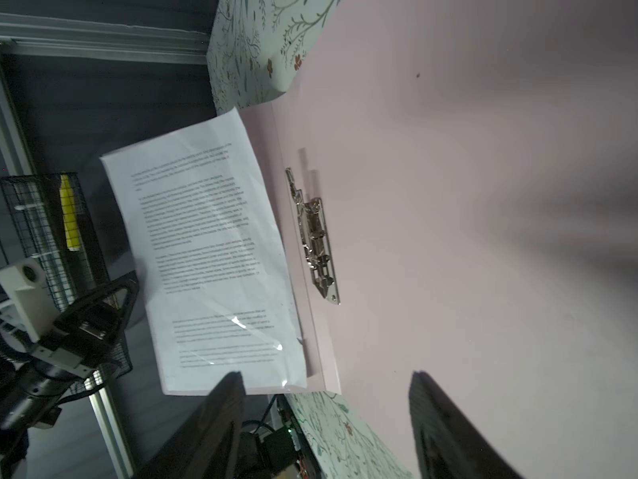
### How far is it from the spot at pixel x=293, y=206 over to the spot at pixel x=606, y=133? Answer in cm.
25 cm

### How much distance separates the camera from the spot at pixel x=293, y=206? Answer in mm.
293 mm

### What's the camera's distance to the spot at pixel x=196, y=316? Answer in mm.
343 mm

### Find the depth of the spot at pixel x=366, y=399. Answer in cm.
25 cm

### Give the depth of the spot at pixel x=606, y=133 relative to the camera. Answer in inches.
3 in

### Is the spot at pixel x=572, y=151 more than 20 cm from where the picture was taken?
no

